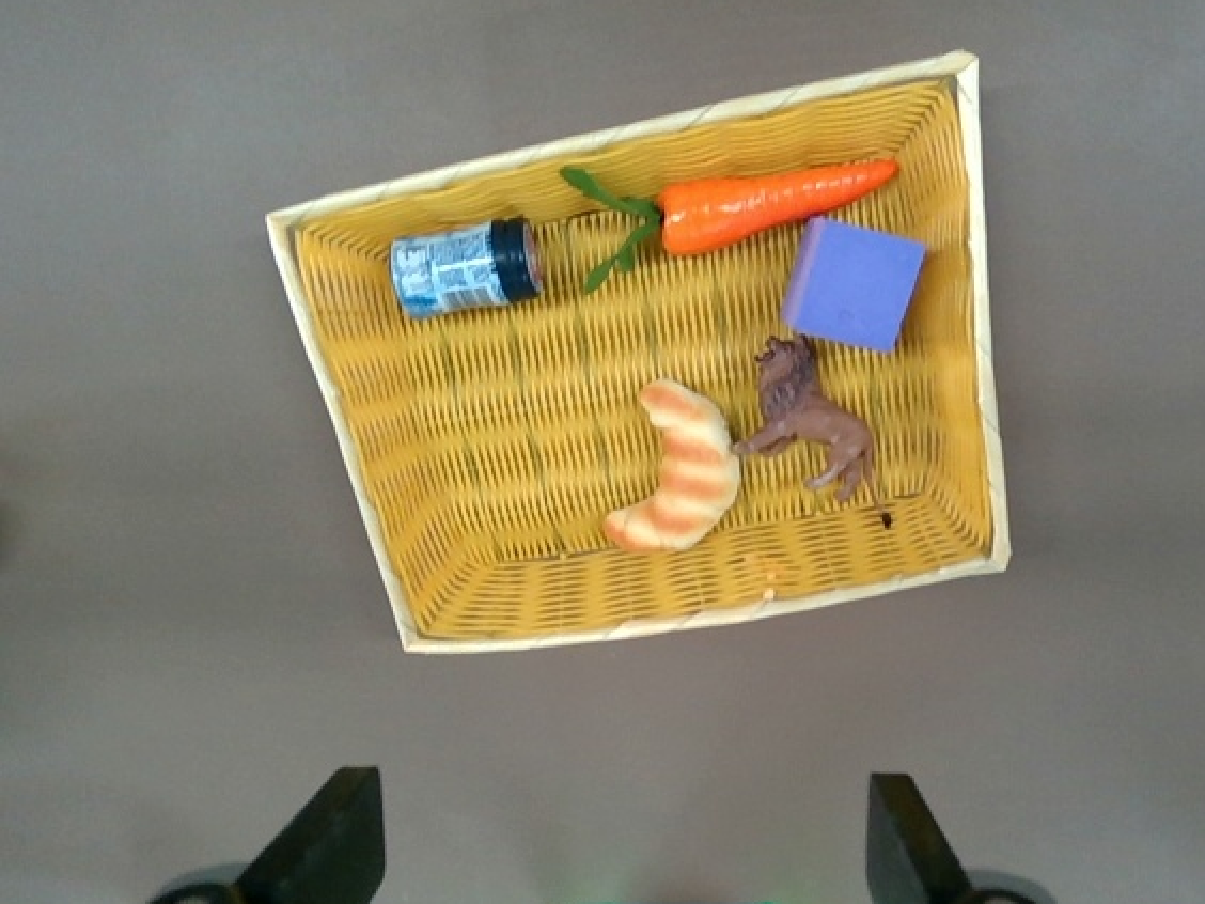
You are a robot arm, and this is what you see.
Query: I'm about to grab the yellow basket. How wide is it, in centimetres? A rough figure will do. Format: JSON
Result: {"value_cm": 38}
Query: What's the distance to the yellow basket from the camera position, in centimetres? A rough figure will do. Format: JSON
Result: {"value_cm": 55}
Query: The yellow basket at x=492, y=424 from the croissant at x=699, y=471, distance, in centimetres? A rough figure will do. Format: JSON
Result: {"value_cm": 14}
